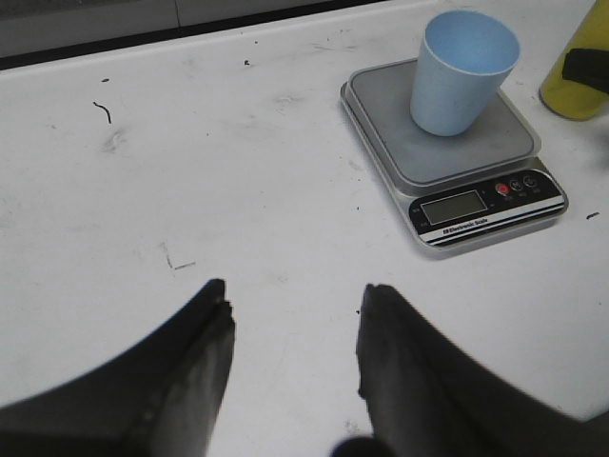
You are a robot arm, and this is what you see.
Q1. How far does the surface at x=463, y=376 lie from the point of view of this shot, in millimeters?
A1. 79 mm

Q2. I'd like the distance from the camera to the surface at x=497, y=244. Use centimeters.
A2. 40 cm

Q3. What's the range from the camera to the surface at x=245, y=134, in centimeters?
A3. 45 cm

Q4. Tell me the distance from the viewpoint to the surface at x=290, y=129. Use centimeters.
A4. 46 cm

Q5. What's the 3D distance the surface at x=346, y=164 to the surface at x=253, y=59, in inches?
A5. 7 in

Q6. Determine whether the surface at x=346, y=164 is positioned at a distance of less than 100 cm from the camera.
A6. Yes

